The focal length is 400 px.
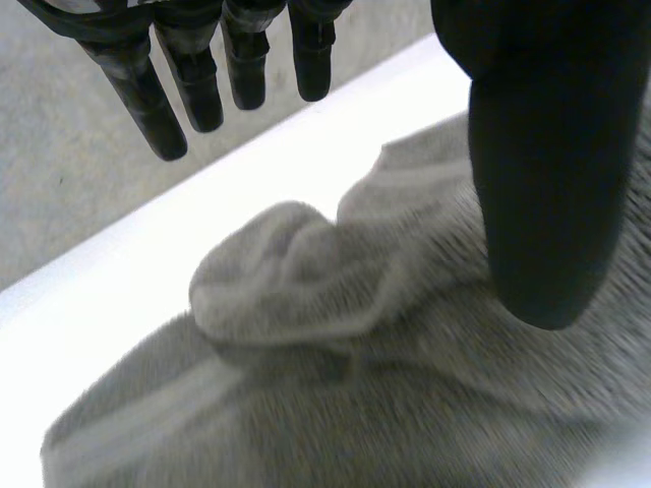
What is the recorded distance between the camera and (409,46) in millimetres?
904

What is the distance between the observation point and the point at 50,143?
613 mm

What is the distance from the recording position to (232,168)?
2.181 ft

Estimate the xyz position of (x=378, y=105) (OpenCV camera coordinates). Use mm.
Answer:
(82, -222, 621)

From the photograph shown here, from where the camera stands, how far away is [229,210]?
0.510 metres

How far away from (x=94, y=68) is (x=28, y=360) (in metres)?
0.453

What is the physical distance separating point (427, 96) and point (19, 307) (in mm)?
633

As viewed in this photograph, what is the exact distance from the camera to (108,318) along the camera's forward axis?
40.2 cm

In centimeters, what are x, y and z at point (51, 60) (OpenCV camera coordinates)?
(-40.7, -27.7, 58.5)

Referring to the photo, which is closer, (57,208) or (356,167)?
(356,167)

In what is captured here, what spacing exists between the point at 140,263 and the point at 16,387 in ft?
0.567

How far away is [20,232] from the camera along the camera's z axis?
0.628 m

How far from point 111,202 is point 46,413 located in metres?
0.447

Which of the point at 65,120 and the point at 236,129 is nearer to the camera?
the point at 65,120

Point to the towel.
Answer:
(304,296)

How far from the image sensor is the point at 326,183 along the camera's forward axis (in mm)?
459

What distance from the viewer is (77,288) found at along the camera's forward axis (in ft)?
1.655

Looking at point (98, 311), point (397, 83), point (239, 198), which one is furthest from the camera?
point (397, 83)
